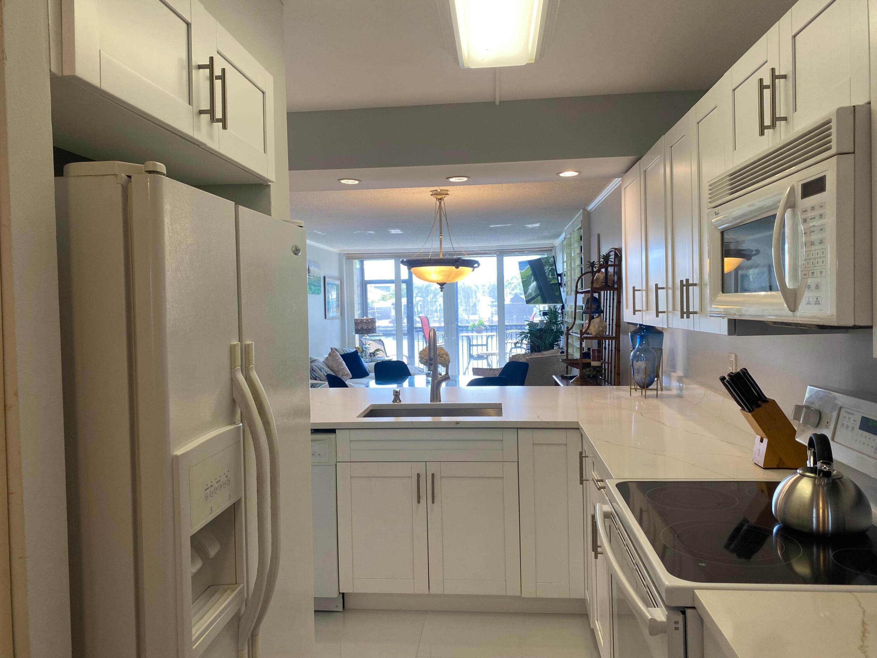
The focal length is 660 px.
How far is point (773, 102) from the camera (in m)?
1.51
